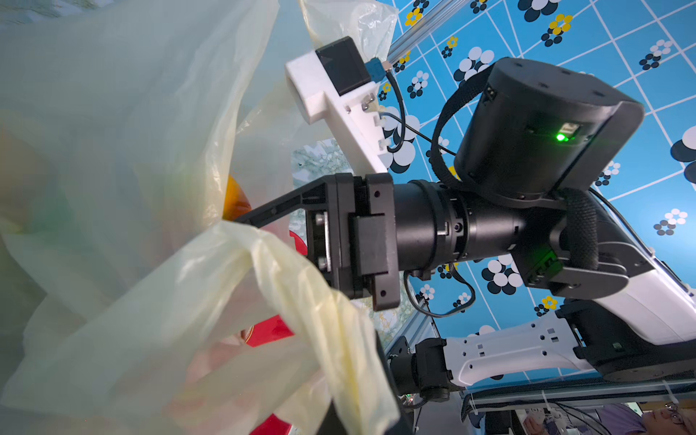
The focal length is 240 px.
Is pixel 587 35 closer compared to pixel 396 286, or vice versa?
pixel 396 286

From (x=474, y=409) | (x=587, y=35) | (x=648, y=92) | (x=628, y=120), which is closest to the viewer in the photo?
(x=628, y=120)

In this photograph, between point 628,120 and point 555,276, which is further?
point 555,276

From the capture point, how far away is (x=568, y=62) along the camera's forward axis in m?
0.593

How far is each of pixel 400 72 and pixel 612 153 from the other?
78.3 centimetres

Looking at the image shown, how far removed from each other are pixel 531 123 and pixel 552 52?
0.717 metres

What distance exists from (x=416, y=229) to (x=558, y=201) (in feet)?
0.267

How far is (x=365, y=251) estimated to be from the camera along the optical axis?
0.115 metres

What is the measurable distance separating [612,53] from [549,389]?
75.5cm

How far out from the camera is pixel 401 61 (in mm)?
804

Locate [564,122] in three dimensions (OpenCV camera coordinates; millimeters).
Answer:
(84, -31, 102)

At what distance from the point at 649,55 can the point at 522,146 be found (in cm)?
73.8

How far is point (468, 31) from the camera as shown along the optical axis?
0.701 meters

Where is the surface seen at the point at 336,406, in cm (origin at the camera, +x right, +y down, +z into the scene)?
(-0.6, 4.5, 5.7)

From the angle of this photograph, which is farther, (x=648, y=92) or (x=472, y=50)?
(x=472, y=50)

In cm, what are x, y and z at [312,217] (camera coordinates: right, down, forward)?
(-2.6, 0.7, 12.5)

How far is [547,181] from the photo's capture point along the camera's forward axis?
0.124 metres

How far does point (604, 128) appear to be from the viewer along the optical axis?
4.34 inches

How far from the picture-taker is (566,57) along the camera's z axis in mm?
595

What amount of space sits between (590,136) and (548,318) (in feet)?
1.133

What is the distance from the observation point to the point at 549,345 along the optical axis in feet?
1.094

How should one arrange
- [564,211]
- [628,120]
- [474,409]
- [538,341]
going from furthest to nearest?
[474,409], [538,341], [564,211], [628,120]

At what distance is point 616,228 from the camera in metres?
0.156
